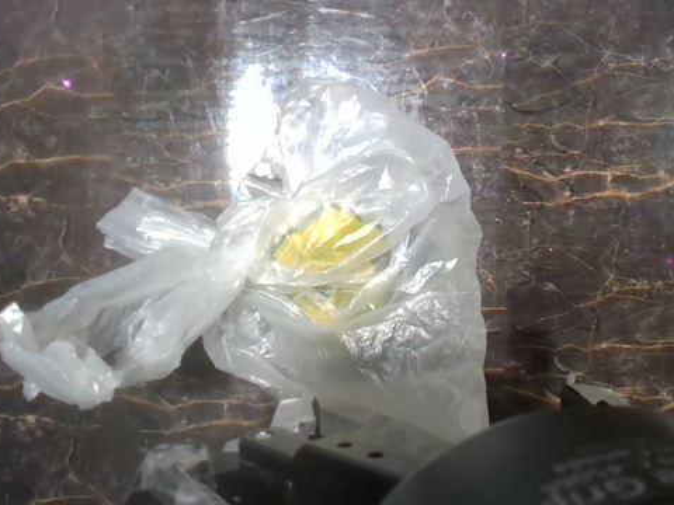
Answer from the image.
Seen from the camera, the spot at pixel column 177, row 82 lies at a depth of 42.0cm.
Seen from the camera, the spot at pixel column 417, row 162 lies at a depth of 33.4cm.
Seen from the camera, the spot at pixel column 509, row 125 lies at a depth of 42.4cm.
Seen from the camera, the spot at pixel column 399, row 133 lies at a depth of 33.8cm.
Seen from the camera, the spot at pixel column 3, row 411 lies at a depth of 42.4cm.
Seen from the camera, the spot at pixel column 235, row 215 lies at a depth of 33.3cm.
